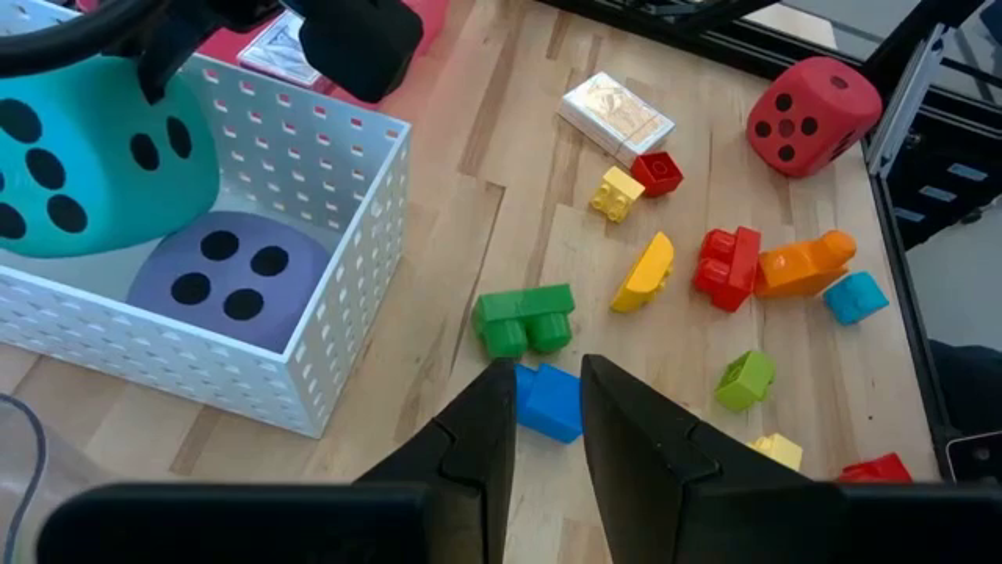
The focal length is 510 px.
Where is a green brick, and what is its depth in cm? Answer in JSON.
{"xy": [749, 375], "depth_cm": 33.9}
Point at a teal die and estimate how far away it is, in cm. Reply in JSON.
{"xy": [110, 166], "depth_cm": 21.3}
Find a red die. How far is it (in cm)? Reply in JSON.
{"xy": [819, 107], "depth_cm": 44.9}
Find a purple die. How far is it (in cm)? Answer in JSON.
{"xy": [227, 276], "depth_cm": 24.2}
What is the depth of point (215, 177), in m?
0.271
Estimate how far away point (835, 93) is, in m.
0.451
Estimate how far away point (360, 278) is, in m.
0.265
